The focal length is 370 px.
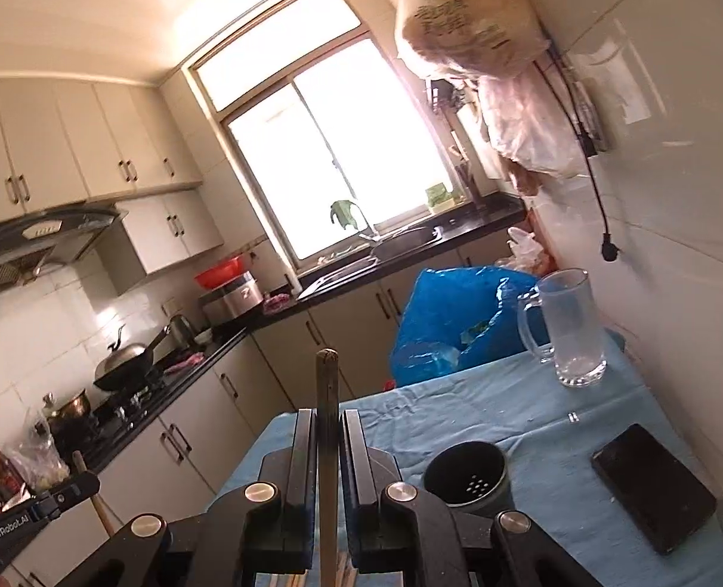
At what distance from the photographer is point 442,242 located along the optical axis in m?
1.511

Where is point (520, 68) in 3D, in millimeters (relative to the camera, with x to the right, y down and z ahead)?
(273, -378, 485)

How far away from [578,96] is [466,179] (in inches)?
55.20

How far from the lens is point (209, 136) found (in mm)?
2115

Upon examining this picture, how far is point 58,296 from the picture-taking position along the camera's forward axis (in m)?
1.341

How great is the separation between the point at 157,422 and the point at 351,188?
1655 mm

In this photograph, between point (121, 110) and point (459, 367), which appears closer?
point (459, 367)

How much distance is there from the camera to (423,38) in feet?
1.605

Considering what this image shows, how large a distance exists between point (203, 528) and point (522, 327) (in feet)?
1.739

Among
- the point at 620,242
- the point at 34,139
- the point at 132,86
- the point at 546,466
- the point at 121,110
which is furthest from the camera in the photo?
the point at 132,86

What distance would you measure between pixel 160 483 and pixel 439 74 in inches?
55.92

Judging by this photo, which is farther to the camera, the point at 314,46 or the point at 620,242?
the point at 314,46

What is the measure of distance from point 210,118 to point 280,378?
5.741 feet

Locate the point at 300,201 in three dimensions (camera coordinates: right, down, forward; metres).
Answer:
(-0.375, -0.589, 2.265)

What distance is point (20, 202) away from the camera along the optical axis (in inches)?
37.09

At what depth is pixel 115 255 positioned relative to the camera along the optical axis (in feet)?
5.350

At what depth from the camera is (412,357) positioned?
2.838 ft

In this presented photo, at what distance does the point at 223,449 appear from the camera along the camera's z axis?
1351 mm

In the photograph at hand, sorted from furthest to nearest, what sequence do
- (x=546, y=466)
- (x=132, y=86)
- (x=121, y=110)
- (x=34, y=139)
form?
(x=132, y=86) > (x=121, y=110) > (x=34, y=139) > (x=546, y=466)

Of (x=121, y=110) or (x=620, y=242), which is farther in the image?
(x=121, y=110)

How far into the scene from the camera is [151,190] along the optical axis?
176.1 cm

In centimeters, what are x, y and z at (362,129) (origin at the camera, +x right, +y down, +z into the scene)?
(2.4, -98.0, 202.9)

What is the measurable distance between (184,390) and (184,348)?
683 mm
